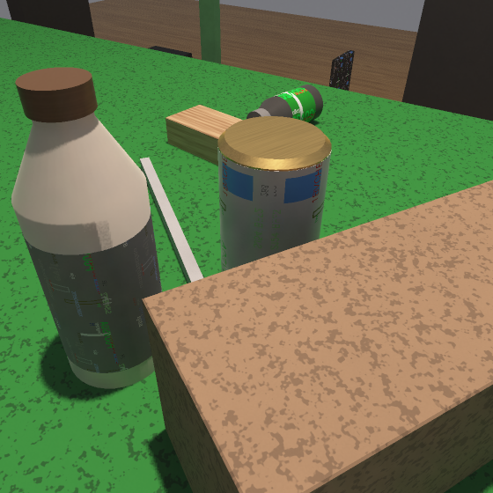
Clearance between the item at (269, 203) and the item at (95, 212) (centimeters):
4.6
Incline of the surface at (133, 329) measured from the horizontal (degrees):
90
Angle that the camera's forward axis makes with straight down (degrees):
52
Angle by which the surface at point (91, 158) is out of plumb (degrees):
28
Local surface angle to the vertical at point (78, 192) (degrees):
28
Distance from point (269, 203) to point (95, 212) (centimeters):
9.6
